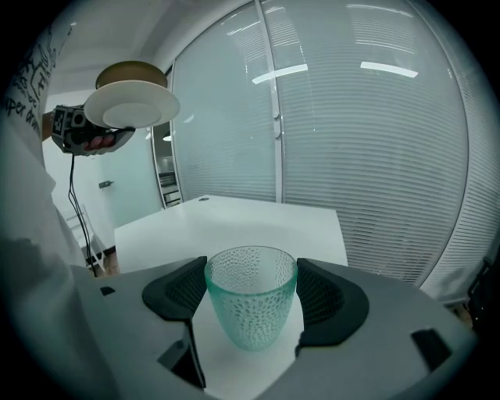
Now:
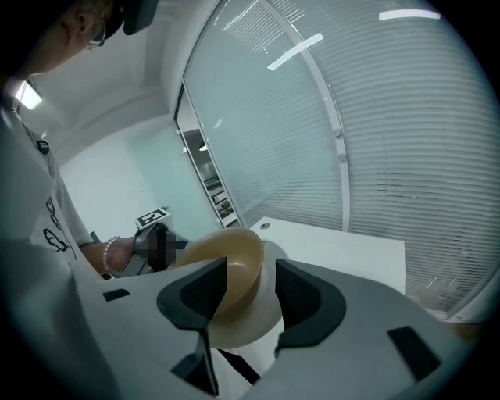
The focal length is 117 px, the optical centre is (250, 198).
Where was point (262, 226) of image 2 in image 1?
[200, 199]
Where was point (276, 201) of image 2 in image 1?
[220, 181]
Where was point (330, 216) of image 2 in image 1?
[265, 193]
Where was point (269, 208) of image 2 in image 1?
[213, 189]
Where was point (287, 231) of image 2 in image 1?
[221, 202]
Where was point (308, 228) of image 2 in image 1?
[242, 200]
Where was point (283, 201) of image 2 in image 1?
[225, 180]
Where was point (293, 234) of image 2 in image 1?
[226, 204]
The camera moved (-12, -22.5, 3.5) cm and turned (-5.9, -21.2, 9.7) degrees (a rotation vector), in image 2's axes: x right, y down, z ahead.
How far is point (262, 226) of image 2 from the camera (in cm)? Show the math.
In image 1: (200, 199)
Lens distortion: small
Corrected for the turn = (200, 199) rotated by (5.9, 21.2, -9.7) degrees = (246, 192)
Shift in y = 192 - 226 = -34 px
Pixels from centre = 192 - 198 = -6 px
Depth = (focal length · move down - pixels from centre · move ahead) / shift = (117 · (-22.5) - (-6) · 3.5) / (-34) = (-2632.5 - (-21)) / (-34) = -2611.5 / (-34) = 76.8 cm
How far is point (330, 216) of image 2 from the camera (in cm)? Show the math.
In image 1: (265, 193)
Lens distortion: too large to triangulate
Depth by eye ≈ 56.1 cm
